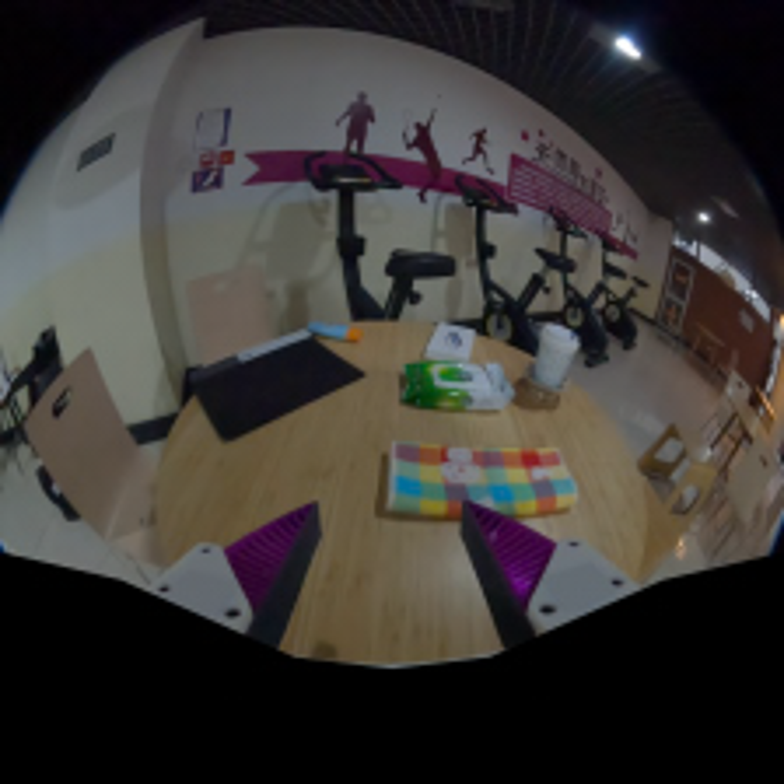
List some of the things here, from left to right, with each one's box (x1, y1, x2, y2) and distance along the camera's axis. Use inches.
1. wooden chair: [189, 266, 276, 364]; 49.0 in
2. black mat: [192, 340, 364, 441]; 21.1 in
3. black exercise bike: [304, 150, 455, 322]; 55.0 in
4. blue and orange tube: [308, 322, 360, 343]; 30.2 in
5. colorful checkered cloth: [388, 441, 578, 522]; 16.2 in
6. green wipes package: [402, 360, 514, 410]; 22.8 in
7. black exercise bike: [455, 175, 574, 357]; 83.7 in
8. plastic cup: [532, 326, 581, 388]; 21.7 in
9. black exercise bike: [532, 206, 609, 368]; 110.1 in
10. black exercise bike: [592, 231, 648, 350]; 136.7 in

